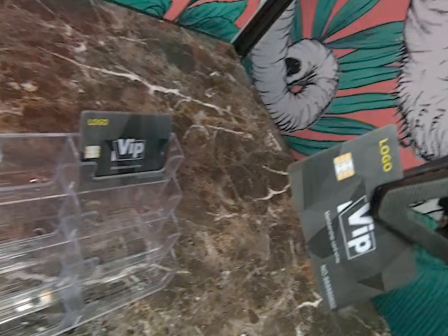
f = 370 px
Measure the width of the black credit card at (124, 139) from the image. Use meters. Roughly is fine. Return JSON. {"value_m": 0.05}
